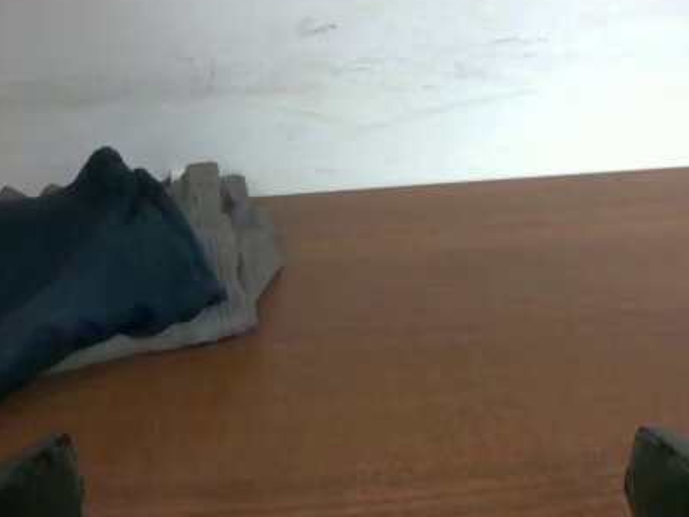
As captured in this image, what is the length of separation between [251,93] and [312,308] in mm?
261

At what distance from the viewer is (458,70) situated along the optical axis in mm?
563

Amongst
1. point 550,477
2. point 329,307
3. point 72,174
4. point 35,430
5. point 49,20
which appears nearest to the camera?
point 550,477

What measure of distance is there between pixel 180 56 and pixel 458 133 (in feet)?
0.96

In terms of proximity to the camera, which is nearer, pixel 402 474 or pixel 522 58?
pixel 402 474

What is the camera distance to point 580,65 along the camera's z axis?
556 millimetres

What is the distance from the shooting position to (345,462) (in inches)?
12.05

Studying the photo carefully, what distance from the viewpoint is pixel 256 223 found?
53.8 centimetres

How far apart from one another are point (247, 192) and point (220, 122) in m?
0.08

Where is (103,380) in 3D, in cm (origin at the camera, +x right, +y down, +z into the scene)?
(-16.3, 8.2, 38.4)

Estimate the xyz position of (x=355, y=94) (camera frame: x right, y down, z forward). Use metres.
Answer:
(0.012, -0.167, 0.577)

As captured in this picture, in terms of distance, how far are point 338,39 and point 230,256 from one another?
24.7cm

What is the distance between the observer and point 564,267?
0.45 metres

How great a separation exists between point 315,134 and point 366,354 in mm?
293

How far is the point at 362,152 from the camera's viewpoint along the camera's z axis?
1.992 ft

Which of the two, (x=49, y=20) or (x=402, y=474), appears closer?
(x=402, y=474)

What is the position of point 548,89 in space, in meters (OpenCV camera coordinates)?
(0.208, -0.172, 0.569)

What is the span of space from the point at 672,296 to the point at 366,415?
24.7cm

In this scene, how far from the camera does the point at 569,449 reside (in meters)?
0.30

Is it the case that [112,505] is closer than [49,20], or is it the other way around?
[112,505]

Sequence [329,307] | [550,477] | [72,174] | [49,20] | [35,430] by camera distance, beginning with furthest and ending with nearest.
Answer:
1. [72,174]
2. [49,20]
3. [329,307]
4. [35,430]
5. [550,477]

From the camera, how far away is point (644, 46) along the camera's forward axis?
545 mm

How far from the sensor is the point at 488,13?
536 millimetres
